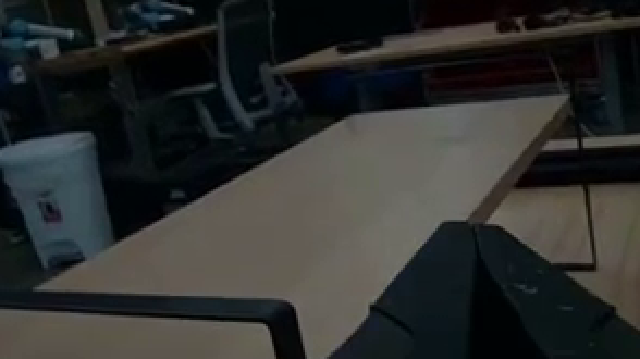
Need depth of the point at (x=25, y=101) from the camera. Around 3.76 m
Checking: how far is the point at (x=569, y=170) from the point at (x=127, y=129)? Around 3.03 m
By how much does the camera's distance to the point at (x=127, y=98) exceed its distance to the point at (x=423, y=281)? Around 3.43 m
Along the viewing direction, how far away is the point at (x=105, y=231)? Around 3.50 m
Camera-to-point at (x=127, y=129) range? Around 3.53 m
